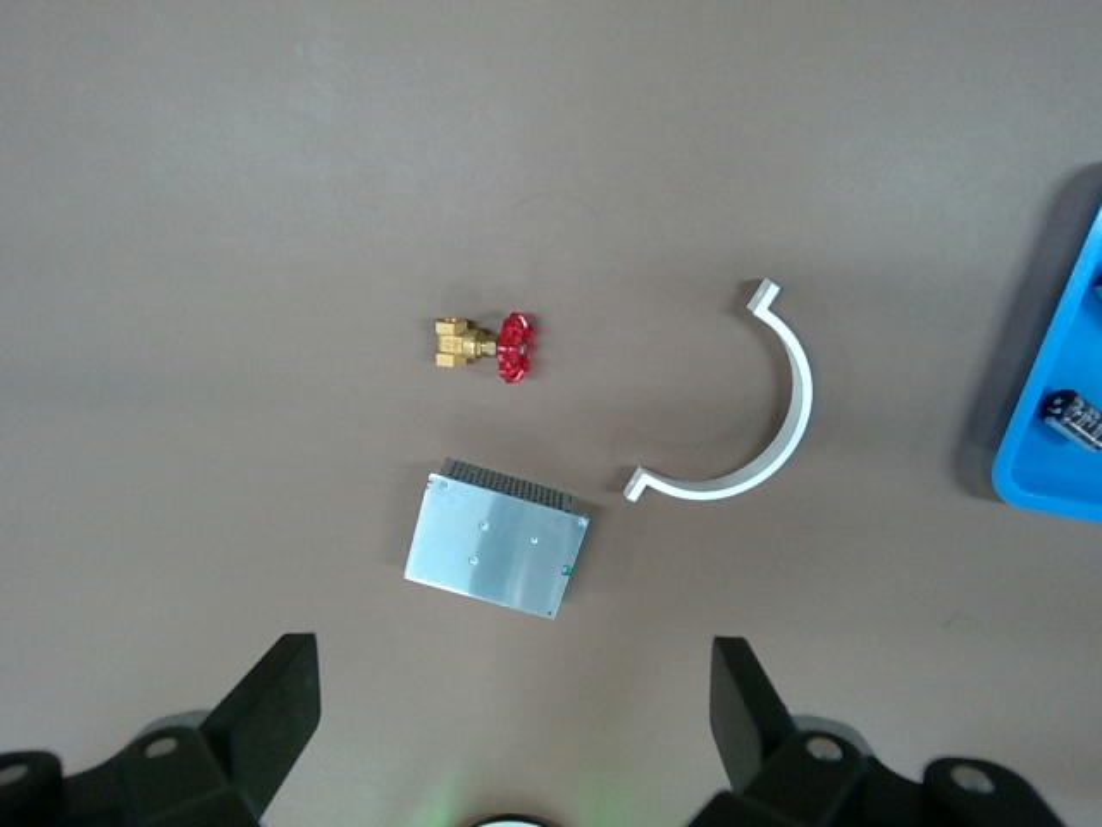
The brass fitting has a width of 4.3 centimeters.
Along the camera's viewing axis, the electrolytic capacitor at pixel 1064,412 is 50.0 centimeters out.
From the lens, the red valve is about 48.3 centimeters away.
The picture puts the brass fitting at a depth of 49.8 centimeters.
